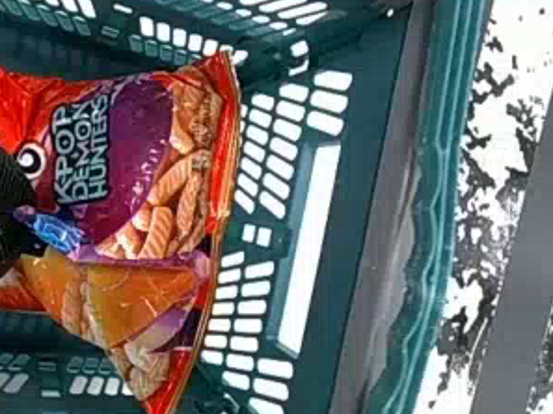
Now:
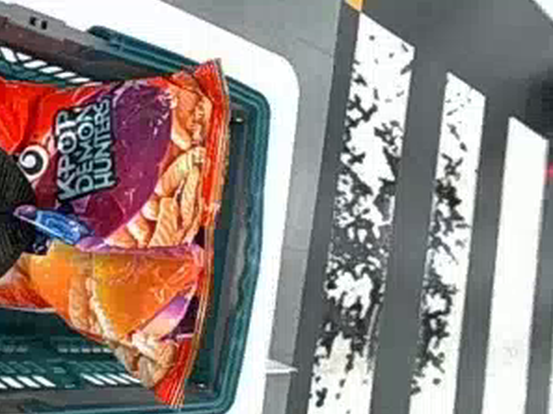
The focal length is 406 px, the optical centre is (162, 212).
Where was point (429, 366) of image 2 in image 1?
[549, 398]
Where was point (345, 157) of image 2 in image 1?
[464, 140]
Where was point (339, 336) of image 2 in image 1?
[434, 351]
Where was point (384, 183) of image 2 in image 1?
[512, 174]
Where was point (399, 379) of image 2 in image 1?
[506, 411]
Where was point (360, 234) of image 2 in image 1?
[473, 233]
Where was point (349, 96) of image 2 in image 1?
[477, 64]
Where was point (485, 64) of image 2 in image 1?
out of view
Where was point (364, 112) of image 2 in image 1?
[495, 85]
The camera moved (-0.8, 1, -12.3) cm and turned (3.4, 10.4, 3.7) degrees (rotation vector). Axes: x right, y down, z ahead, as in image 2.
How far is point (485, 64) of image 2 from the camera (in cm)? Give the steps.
In image 1: out of view, so can't triangulate
Estimated depth ≈ 227.4 cm
